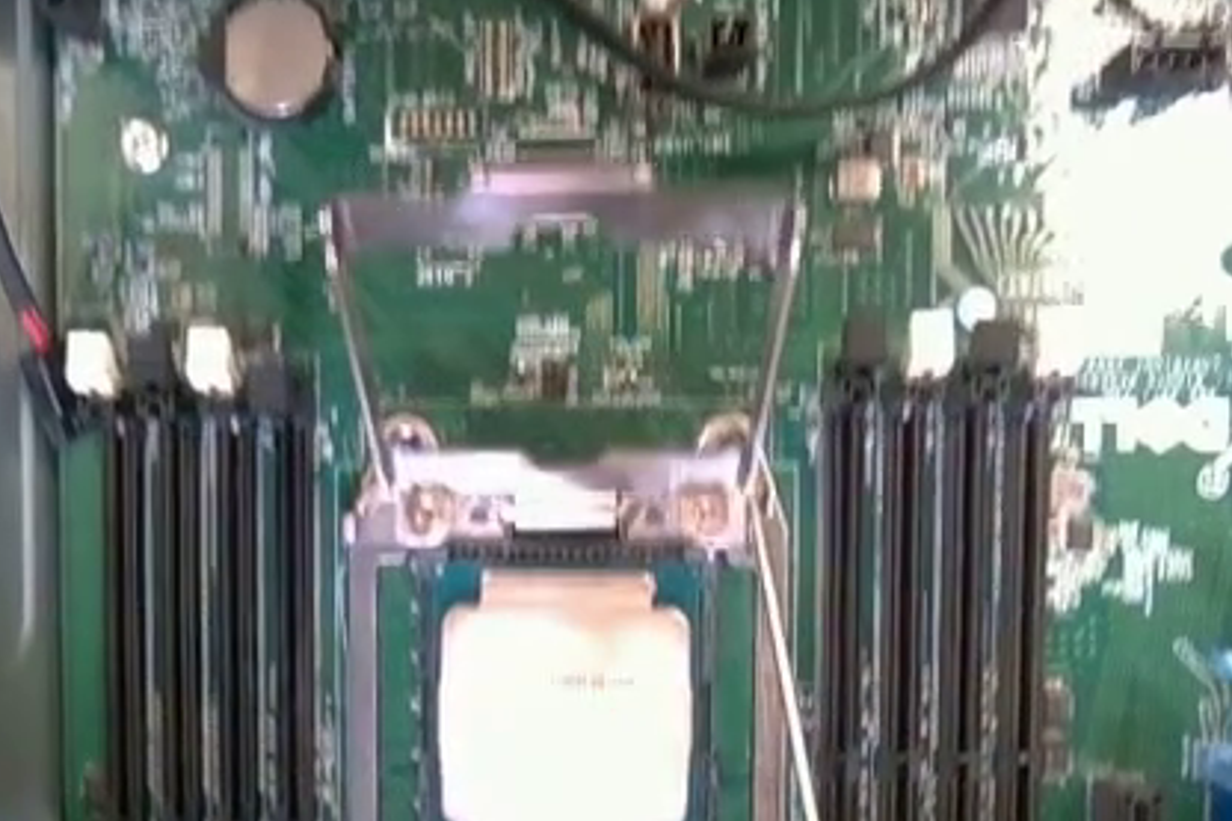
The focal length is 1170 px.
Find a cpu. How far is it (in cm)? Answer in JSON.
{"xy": [567, 724], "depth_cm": 19.9}
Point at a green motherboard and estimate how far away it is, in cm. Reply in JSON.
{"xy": [961, 185], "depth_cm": 19.8}
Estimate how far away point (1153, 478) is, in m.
0.199
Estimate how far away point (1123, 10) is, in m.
0.195
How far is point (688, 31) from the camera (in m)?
0.199
